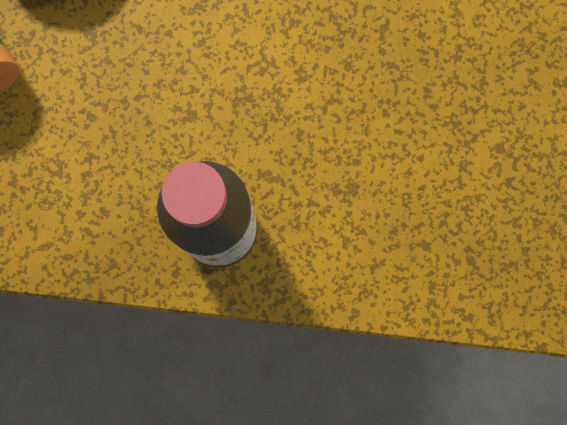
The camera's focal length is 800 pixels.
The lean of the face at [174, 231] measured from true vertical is 21°.
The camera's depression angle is 82°.
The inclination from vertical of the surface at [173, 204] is 90°.
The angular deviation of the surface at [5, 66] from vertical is 0°.
